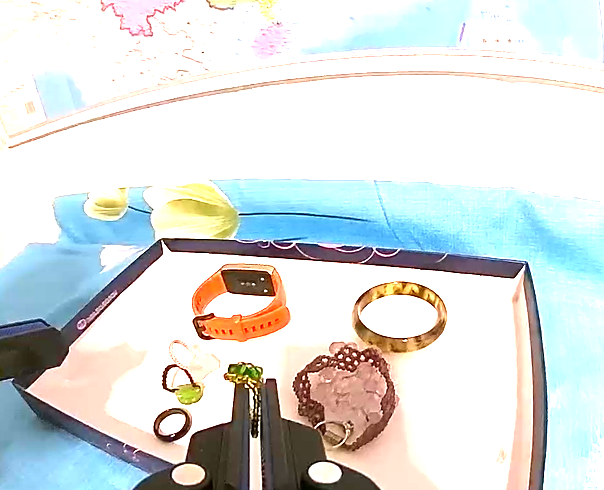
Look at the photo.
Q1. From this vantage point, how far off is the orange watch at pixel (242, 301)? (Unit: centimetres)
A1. 29.5 centimetres

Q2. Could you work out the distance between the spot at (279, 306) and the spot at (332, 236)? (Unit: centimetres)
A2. 12.0 centimetres

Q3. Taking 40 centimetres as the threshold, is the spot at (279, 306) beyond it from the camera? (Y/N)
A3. N

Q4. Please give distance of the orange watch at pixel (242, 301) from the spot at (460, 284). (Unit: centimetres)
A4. 15.6 centimetres

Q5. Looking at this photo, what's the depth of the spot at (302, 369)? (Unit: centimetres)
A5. 21.3 centimetres

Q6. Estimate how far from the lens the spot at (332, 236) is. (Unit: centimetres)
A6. 36.2 centimetres

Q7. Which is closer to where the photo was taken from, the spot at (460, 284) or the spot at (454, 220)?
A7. The spot at (460, 284)

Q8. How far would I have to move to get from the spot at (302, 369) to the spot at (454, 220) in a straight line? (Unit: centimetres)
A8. 18.2 centimetres

